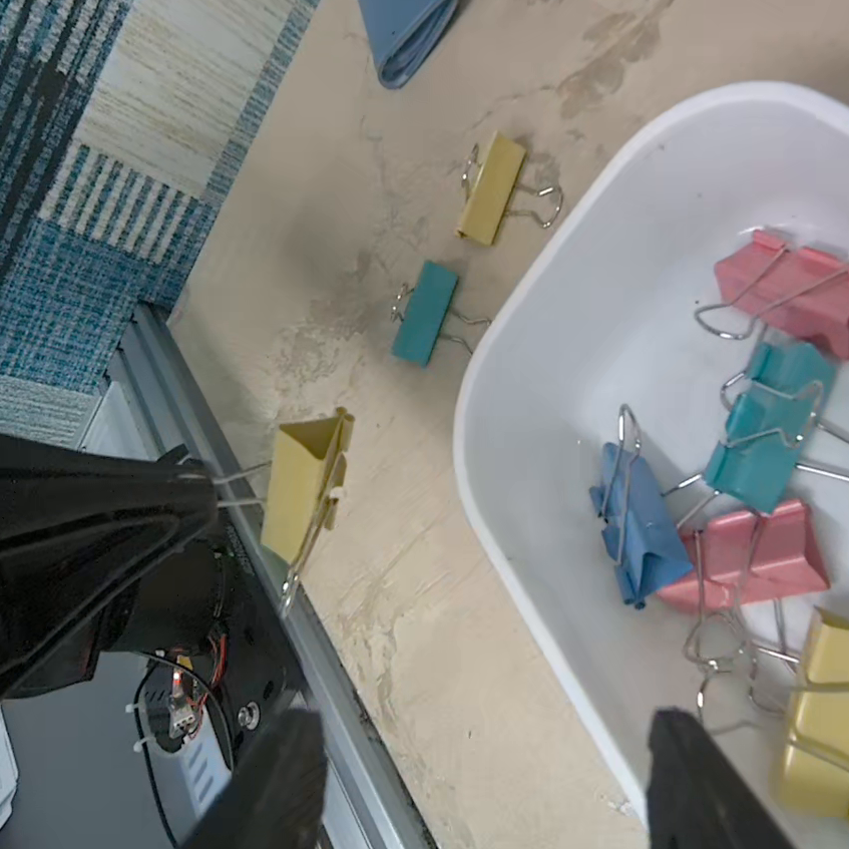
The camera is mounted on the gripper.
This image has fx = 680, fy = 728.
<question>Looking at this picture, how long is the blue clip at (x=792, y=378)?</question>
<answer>53mm</answer>
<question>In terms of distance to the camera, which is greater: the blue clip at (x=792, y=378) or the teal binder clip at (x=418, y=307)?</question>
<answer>the teal binder clip</answer>
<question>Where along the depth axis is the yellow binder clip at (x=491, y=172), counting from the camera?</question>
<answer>349mm</answer>
